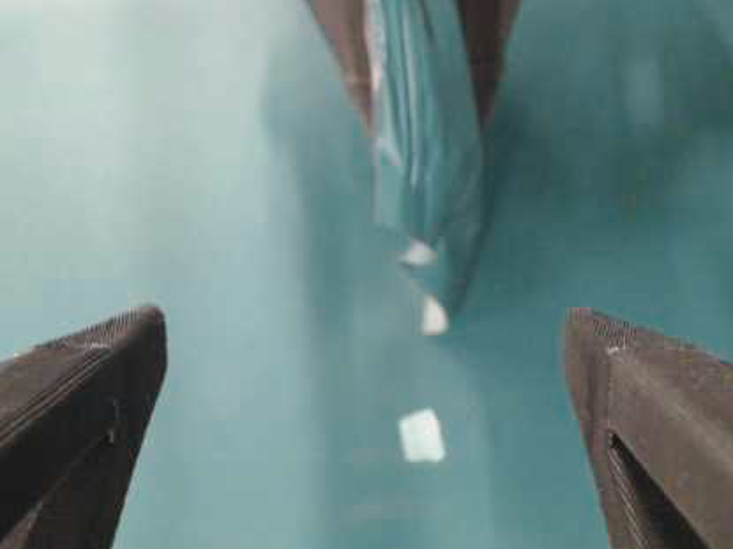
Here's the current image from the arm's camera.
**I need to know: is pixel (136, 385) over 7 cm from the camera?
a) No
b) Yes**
b)

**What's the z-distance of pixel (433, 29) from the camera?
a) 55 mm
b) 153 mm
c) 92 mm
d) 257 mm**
d)

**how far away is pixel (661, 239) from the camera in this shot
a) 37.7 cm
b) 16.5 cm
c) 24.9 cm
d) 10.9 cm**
a)

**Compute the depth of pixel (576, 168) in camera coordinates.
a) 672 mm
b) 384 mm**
b)

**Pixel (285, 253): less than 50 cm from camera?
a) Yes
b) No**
a)

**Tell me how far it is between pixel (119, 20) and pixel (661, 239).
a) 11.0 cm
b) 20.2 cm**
b)

